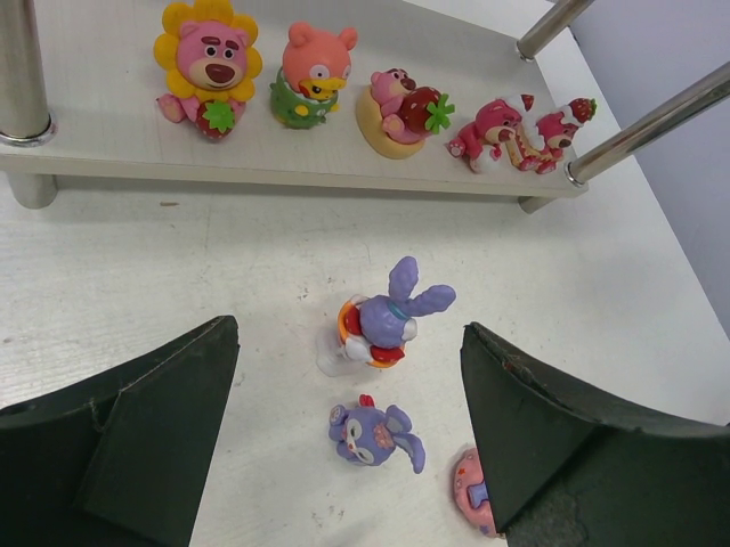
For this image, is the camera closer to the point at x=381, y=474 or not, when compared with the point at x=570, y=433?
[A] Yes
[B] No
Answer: B
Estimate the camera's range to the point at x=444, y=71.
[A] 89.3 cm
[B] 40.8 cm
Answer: B
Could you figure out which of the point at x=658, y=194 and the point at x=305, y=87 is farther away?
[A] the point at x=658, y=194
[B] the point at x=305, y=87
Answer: A
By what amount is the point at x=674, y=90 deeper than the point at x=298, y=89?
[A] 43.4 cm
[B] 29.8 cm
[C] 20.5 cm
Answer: A
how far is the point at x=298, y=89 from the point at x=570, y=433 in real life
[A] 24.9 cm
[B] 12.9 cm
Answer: A
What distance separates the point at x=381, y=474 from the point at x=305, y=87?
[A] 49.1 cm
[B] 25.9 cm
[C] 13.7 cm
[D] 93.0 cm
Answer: B
